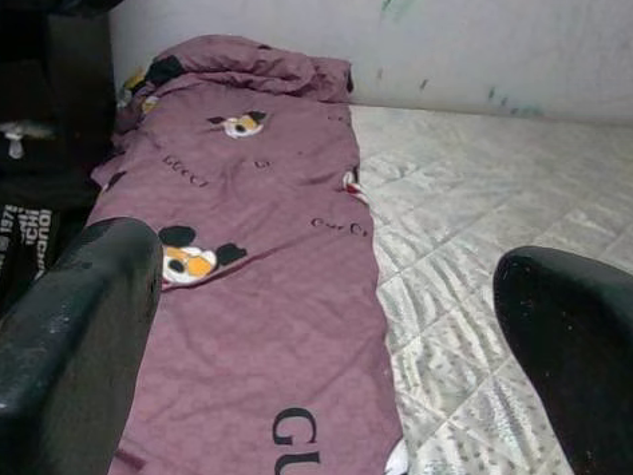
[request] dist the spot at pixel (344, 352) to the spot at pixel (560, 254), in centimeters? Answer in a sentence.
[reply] As the crow flies, the spot at pixel (344, 352) to the spot at pixel (560, 254) is 53.2 centimeters.
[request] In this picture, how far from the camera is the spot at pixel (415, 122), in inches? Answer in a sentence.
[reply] The range from the camera to the spot at pixel (415, 122) is 53.2 inches.
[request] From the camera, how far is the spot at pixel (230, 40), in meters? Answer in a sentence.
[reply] Measured from the camera, the spot at pixel (230, 40) is 1.293 meters away.
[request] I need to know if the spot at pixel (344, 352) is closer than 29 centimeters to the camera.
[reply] Nope.
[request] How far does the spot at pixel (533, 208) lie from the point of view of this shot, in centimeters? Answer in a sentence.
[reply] The spot at pixel (533, 208) is at a depth of 102.0 centimeters.
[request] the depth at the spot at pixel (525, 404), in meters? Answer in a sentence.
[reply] Along the camera's viewing axis, the spot at pixel (525, 404) is 0.609 meters out.
